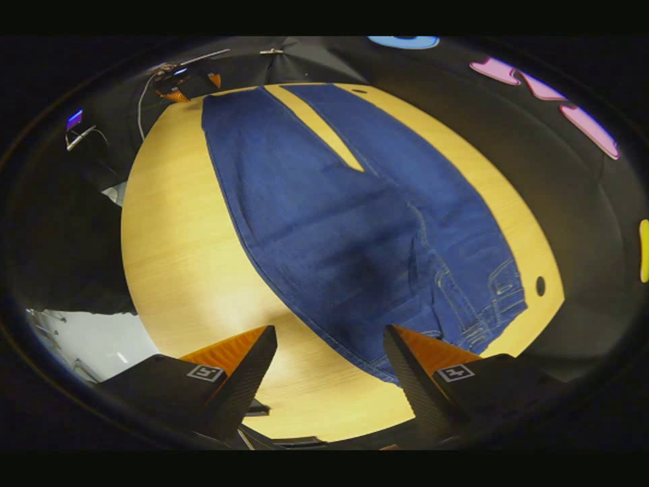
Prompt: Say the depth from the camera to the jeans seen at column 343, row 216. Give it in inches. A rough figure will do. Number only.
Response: 10

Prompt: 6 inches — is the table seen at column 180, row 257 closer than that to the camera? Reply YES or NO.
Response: NO

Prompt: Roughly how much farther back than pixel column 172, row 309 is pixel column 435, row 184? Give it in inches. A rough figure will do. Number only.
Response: 5

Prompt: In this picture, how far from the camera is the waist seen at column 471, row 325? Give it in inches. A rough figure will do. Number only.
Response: 9

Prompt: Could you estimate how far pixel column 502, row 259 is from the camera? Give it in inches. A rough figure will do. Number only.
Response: 11

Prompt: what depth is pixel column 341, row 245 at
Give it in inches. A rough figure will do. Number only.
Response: 10

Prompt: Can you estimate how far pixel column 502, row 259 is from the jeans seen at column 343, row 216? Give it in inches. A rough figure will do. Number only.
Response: 12

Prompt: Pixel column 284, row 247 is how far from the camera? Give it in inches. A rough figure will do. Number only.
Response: 9

